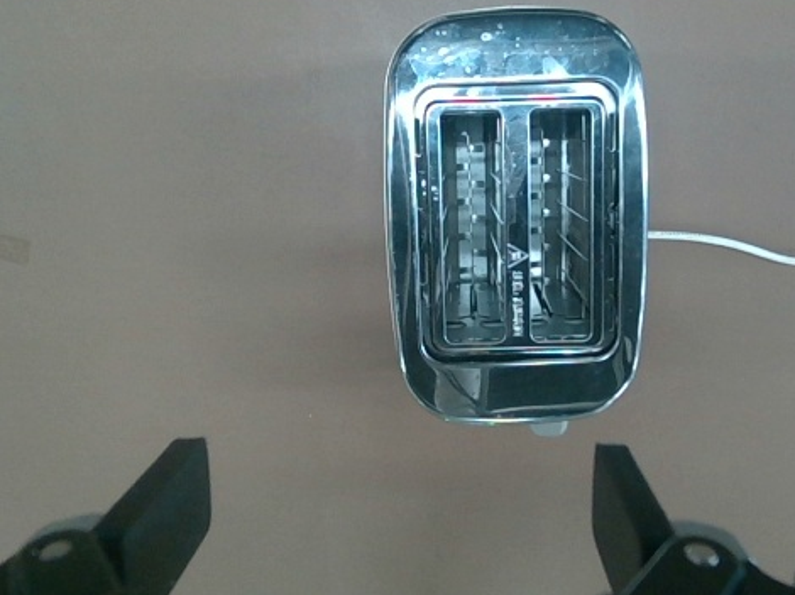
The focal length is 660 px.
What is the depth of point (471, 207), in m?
0.41
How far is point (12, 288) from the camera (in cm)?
58.1
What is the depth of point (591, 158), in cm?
38.5
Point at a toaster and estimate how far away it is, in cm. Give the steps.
Location: (515, 235)
Edge pixels: (509, 8), (527, 422)
Size in the image = sqrt((527 - 509)^2 + (422 - 8)^2) = 414 px
True size ≈ 24.8 cm
Distance = focal length * true size / size in the image = 660 * 24.8 / 414 = 39.5 cm
